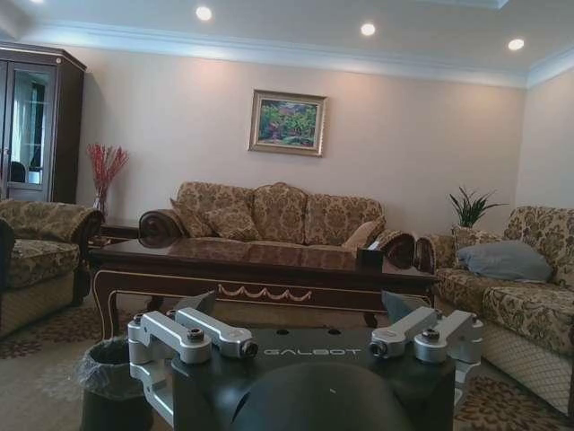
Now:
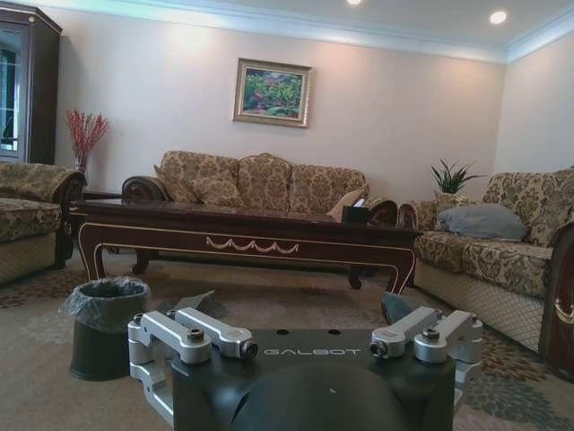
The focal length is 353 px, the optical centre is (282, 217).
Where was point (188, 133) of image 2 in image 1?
[205, 163]
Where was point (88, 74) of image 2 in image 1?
[109, 109]
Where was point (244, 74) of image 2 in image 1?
[259, 104]
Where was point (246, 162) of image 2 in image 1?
[261, 193]
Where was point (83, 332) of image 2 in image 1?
[92, 401]
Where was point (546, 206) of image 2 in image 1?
[572, 245]
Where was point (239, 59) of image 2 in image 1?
[255, 91]
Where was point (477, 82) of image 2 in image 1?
[496, 107]
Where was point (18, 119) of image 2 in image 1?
[44, 154]
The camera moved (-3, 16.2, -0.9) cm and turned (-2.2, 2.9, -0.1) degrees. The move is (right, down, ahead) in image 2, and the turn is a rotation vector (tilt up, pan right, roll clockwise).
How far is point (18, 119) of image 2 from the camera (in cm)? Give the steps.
In image 1: (44, 154)
Lens distortion: small
Without the rotation = (44, 154) rotated by (2.2, -2.9, 0.1) degrees = (15, 137)
Disparity in y = 137 - 119 = 18 px
Pixels from centre = 137 - 217 = -80 px
Depth = (focal length · move down - pixels from centre · move ahead) / disparity = (353 · 16.2 - (-80) · (-0.9)) / 18 = (5718.6 - 72) / 18 = 5646.6 / 18 = 313.7 cm
